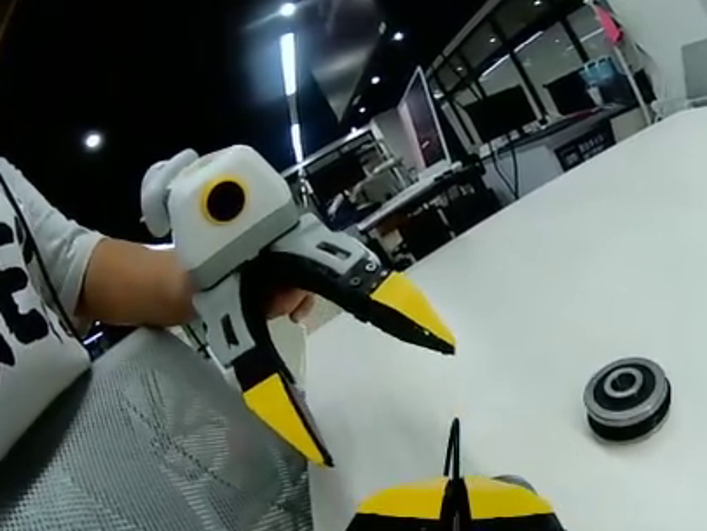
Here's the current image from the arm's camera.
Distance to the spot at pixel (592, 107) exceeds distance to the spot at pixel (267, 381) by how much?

2026mm

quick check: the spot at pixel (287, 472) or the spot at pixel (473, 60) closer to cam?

The spot at pixel (287, 472)

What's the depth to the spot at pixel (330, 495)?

219mm

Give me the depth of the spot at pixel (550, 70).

3164mm

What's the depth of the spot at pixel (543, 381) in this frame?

197mm

